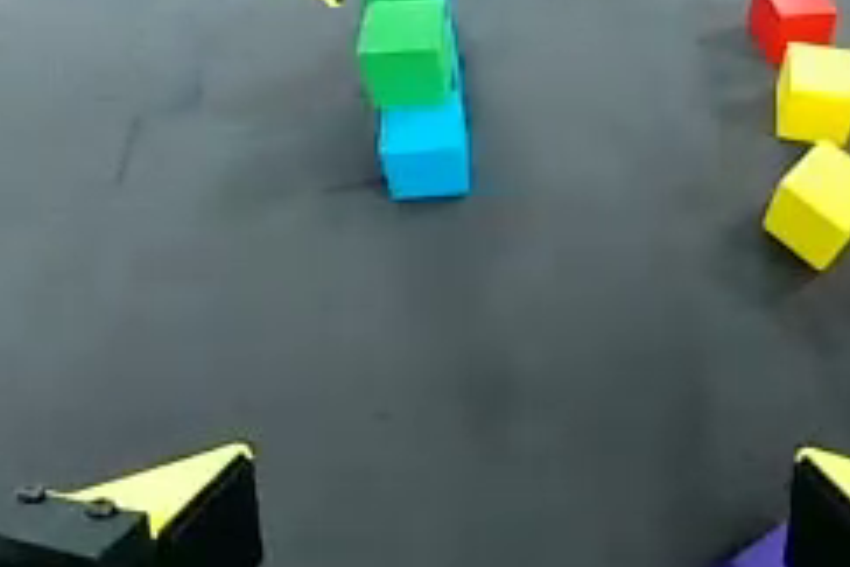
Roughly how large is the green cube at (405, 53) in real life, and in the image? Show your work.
Real size ≈ 4.0 cm
Opposite edges: (399, 2), (412, 106)
Size in the image = √((412 - 399)² + (106 - 2)²) = 105 px
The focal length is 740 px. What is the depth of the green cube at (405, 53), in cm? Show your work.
Distance = focal length · real size / size in the image = 740 · 4.0 / 105 = 28.2 cm
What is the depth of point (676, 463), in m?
0.22
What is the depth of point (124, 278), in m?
0.27
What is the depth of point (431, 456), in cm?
22.9
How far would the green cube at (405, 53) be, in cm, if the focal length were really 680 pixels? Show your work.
Distance = focal length · real size / size in the image = 680 · 4.0 / 105 = 25.9 cm
